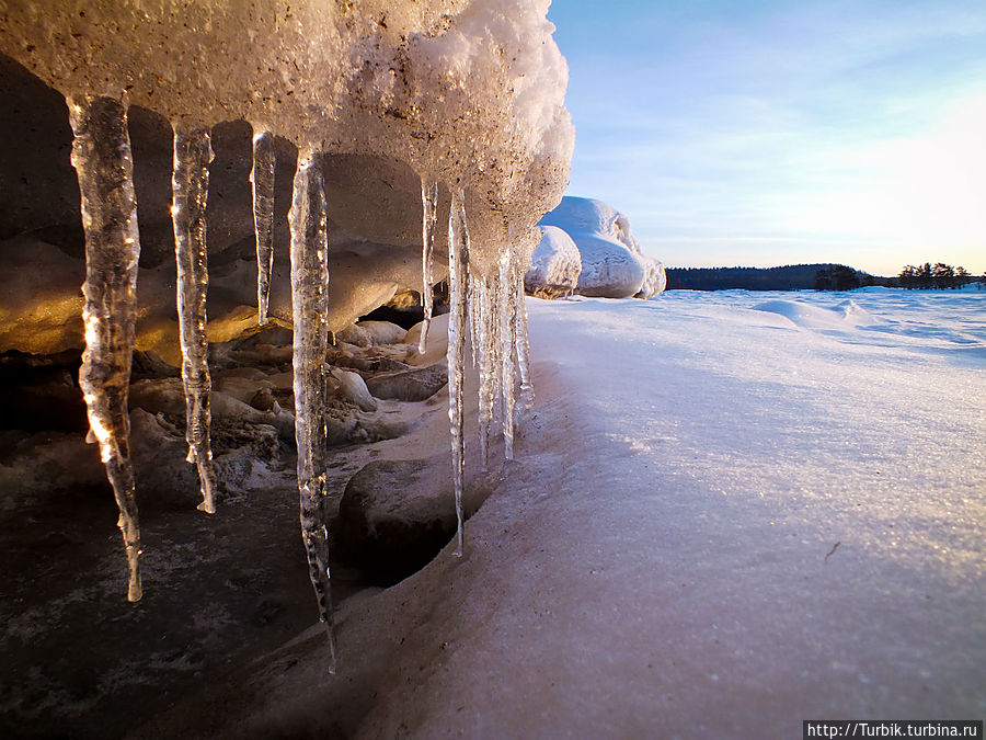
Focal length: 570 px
[request] Which would the camera see as farther away: the rock at pixel (396, 516) or the ice formation at pixel (194, 294)?
[reply] the rock
[request] Which would the camera see as farther away: point (324, 116) or point (21, 421)?
[reply] point (21, 421)
[request] What's the range from the camera to the icicle at pixel (310, 372), in m?
[reply] 0.369 metres
[request] What's the camera's distance to point (207, 13), in m?
[reply] 0.304 metres
[request] How far does point (316, 66) lie from the point of view of this shot, in m?
[reply] 0.340 metres
[request] Find the distance between the ice formation at pixel (194, 294) and the rock at pixel (396, 516). Give it in m.
[reply] 0.260 metres
